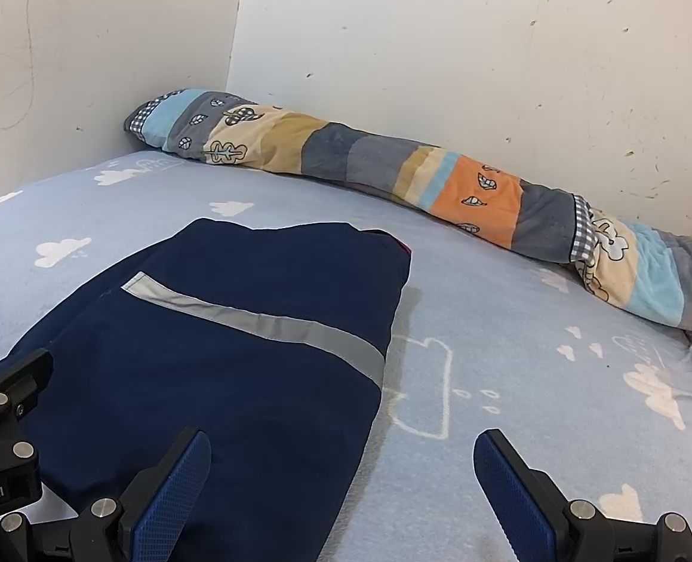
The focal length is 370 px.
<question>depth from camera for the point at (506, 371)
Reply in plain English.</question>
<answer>The camera depth at the point at (506, 371) is 13.3 inches.</answer>
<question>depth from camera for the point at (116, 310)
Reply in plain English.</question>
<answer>The camera depth at the point at (116, 310) is 9.2 inches.</answer>
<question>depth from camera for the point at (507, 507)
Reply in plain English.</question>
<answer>The camera depth at the point at (507, 507) is 3.0 inches.</answer>
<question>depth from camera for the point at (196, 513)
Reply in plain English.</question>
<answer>The camera depth at the point at (196, 513) is 5.2 inches.</answer>
